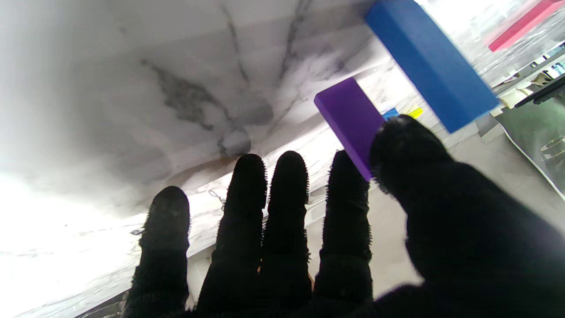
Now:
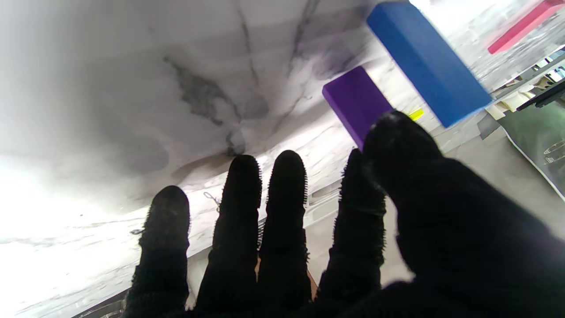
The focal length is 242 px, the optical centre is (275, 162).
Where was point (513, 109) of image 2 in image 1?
[510, 106]
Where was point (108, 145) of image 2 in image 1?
[88, 154]
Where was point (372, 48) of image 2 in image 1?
[370, 47]
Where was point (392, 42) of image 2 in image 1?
[392, 41]
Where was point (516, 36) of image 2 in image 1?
[517, 33]
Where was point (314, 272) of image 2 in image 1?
[313, 272]
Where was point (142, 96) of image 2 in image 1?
[121, 101]
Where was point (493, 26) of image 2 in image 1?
[495, 23]
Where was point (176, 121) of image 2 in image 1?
[162, 126]
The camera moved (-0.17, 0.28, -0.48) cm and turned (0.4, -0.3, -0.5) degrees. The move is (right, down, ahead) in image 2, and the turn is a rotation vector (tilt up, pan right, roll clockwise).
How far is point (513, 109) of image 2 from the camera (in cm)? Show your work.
In image 1: (510, 106)
Lens distortion: small
Corrected for the turn = (510, 106) rotated by (-0.4, 0.3, 0.5) degrees = (513, 110)
Disparity in y = 110 − 109 = 1 px, too small to triangulate
Depth by eye ≈ 239.2 cm
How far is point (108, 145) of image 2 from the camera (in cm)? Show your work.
In image 1: (88, 154)
Lens distortion: small
Corrected for the turn = (88, 154) rotated by (-0.4, 0.3, 0.5) degrees = (90, 154)
Disparity in x = 90 − 108 = -18 px
Pixels from centre = 90 − 275 = -185 px
Depth = (focal length × move right − pixels from centre × move ahead) / disparity = (242 × (-0.17) − (-185) × (-0.48)) / (-18) = (-41.14 − 88.8) / (-18) = -129.94 / (-18) = 7.2 cm
